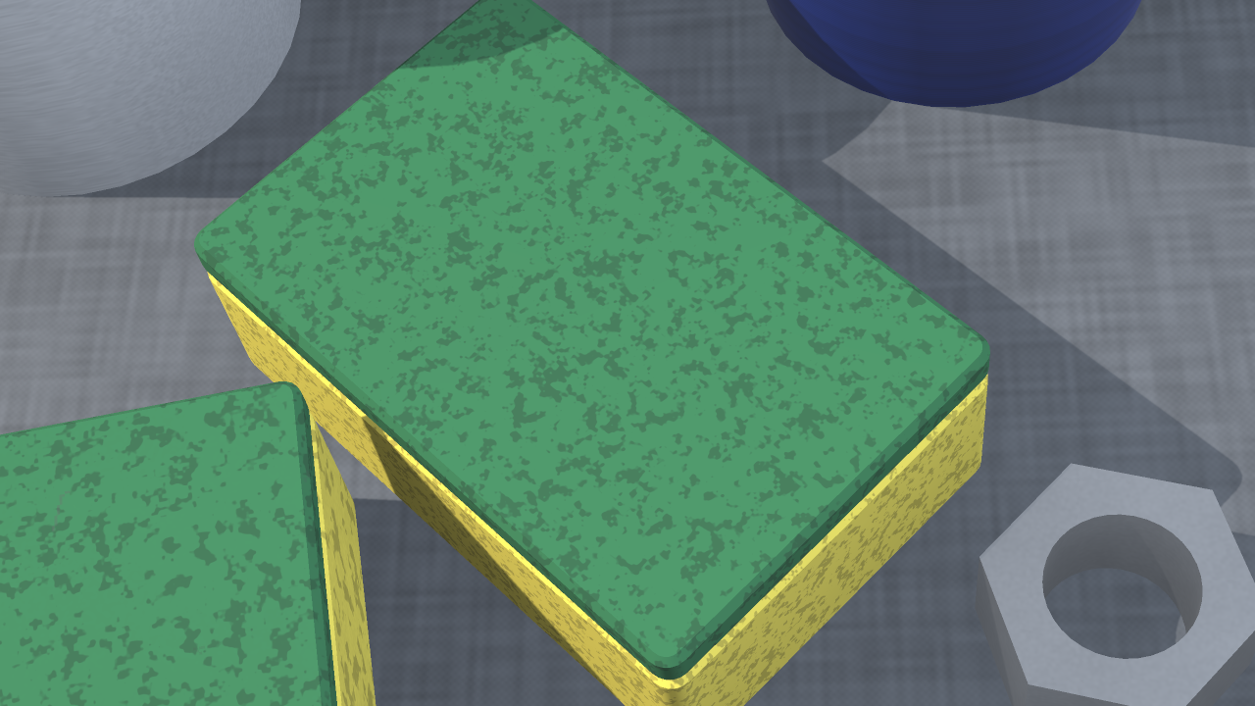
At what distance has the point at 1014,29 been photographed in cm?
31.8

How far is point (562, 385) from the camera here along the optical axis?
0.284 m

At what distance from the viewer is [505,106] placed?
0.308 m

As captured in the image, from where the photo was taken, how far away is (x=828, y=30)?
0.331m

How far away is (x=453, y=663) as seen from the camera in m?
0.302

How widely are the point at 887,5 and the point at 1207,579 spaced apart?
94 millimetres

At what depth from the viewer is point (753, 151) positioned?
13.40 inches

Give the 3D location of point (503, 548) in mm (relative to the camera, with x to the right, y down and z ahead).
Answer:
(-16, 26, 283)

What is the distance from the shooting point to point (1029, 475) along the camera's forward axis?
1.009 feet

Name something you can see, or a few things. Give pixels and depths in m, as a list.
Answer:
- nut (1129,539): 0.291 m

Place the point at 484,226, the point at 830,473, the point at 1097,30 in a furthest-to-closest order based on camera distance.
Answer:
the point at 1097,30 > the point at 484,226 > the point at 830,473

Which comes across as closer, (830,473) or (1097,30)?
(830,473)

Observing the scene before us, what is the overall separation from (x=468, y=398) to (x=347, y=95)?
8.8 centimetres

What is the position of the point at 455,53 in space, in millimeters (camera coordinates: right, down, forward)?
(-25, -43, 313)

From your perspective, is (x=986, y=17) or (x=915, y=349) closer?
(x=915, y=349)

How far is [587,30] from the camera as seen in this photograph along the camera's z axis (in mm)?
356

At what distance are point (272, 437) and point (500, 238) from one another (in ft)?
0.137
